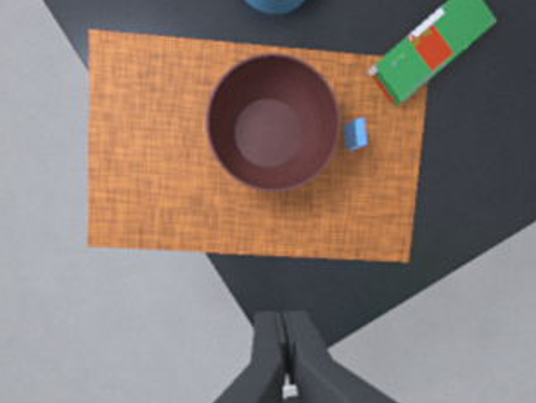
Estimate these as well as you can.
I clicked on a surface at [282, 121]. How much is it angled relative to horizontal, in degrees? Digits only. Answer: 0
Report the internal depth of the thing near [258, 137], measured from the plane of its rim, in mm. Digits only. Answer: 74
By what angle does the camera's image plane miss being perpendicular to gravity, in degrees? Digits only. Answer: 5
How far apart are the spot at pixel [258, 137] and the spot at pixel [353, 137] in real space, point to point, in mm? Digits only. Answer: 133
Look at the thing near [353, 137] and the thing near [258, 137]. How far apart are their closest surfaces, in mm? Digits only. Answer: 31
